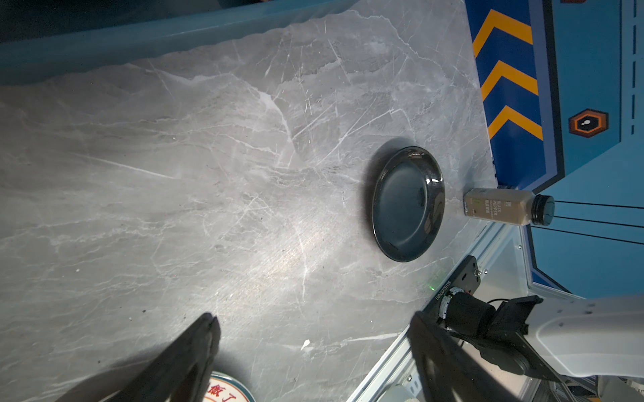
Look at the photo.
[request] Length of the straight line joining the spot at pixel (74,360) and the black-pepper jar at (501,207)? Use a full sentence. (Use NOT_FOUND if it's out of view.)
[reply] In the real scene, the spot at pixel (74,360) and the black-pepper jar at (501,207) are separated by 21 inches, point to point.
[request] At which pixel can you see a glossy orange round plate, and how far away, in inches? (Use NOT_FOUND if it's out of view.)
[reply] NOT_FOUND
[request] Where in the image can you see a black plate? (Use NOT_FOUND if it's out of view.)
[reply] (408,205)
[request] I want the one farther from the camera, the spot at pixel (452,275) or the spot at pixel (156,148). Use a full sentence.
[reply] When the spot at pixel (452,275) and the spot at pixel (156,148) are compared by camera distance, the farther is the spot at pixel (452,275).
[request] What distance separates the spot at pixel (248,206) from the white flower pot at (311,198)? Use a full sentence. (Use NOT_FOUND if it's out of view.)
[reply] NOT_FOUND
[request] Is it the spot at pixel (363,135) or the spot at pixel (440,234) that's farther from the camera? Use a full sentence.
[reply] As for the spot at pixel (363,135) and the spot at pixel (440,234), the farther away is the spot at pixel (440,234).
